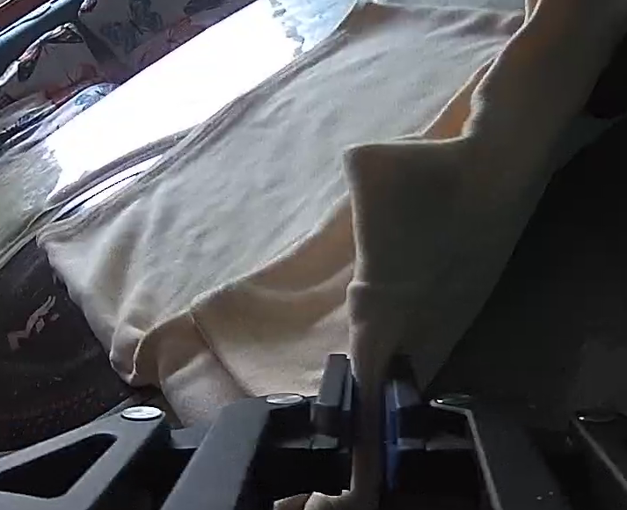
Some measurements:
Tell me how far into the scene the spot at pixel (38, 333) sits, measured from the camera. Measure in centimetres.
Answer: 31.8
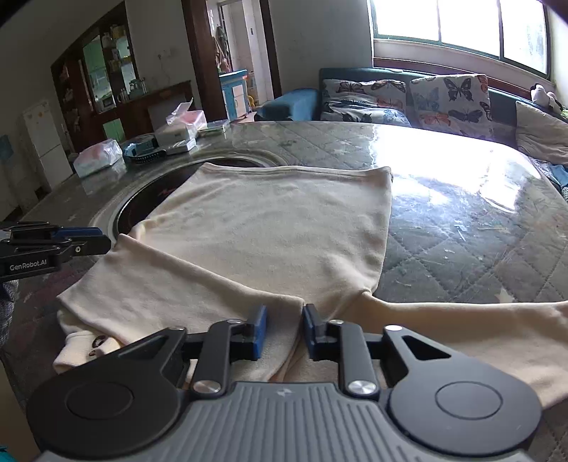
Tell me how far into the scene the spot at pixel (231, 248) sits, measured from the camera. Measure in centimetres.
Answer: 23.9
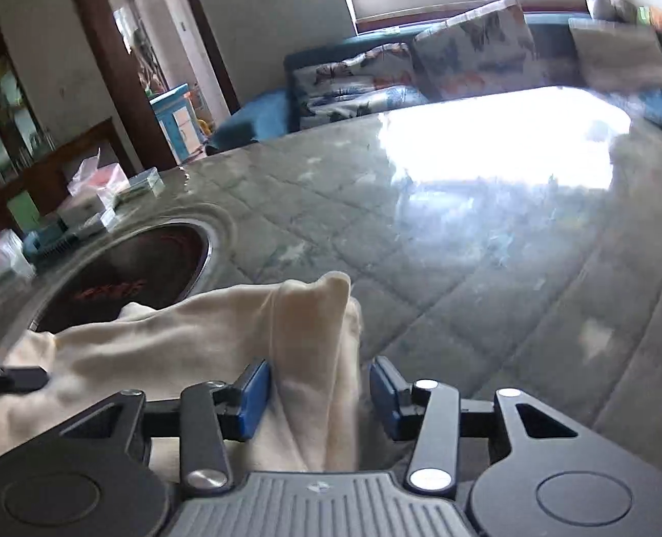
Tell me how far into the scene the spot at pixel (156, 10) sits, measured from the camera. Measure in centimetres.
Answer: 323.2
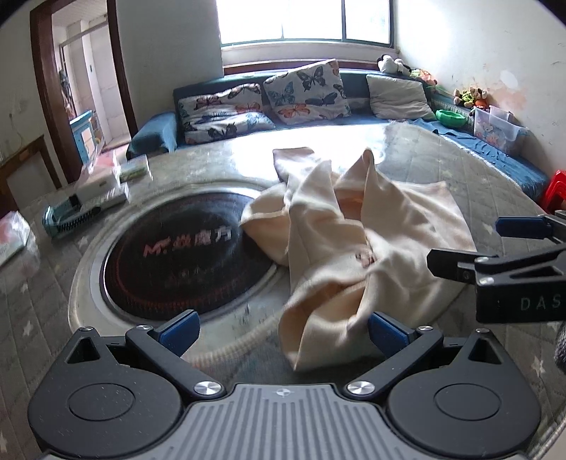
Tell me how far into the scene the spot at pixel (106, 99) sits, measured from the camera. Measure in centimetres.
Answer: 292.5
